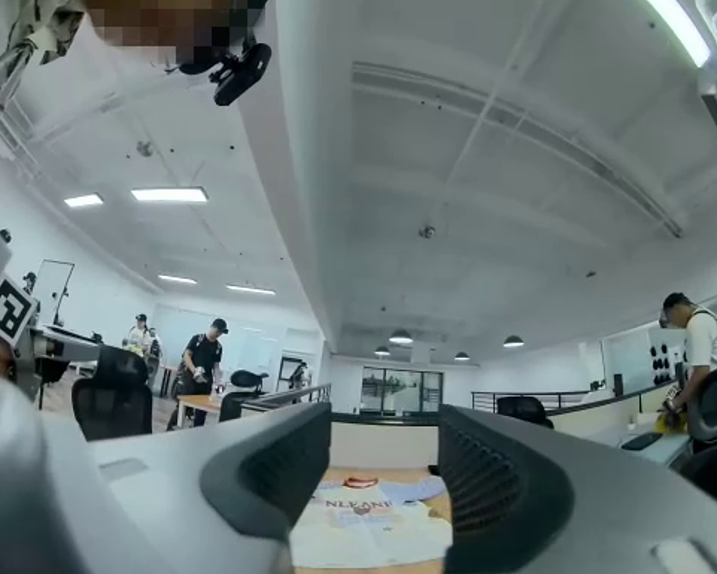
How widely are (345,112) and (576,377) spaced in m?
6.779

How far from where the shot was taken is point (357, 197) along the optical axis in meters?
3.086

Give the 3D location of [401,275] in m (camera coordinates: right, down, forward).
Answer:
(0.941, -0.267, 4.853)

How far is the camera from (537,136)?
156.5 cm

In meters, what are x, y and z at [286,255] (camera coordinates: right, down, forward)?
(-1.628, -0.713, 5.050)

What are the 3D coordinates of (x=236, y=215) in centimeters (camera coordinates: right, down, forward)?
(-224.3, -130.8, 384.0)

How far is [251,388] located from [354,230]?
112.85 inches

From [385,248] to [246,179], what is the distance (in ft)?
8.368

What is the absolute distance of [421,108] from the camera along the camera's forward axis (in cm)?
182.9

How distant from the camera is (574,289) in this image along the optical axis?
3.999 metres

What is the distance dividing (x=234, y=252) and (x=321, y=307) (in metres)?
3.205

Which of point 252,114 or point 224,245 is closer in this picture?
point 252,114

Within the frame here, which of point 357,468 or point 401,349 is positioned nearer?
point 357,468

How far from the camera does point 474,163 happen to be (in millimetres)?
2245

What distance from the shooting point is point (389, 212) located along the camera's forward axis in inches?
128.69

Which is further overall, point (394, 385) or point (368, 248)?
point (394, 385)

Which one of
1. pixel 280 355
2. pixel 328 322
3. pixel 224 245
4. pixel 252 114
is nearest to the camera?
pixel 252 114

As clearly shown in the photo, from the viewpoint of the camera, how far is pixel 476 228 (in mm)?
3242

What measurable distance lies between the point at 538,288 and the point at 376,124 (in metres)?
5.139

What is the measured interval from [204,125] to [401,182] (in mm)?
2595

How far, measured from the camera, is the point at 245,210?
146.66 inches

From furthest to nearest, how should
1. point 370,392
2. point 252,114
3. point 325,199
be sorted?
point 370,392, point 325,199, point 252,114

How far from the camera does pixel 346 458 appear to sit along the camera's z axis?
3.278 ft
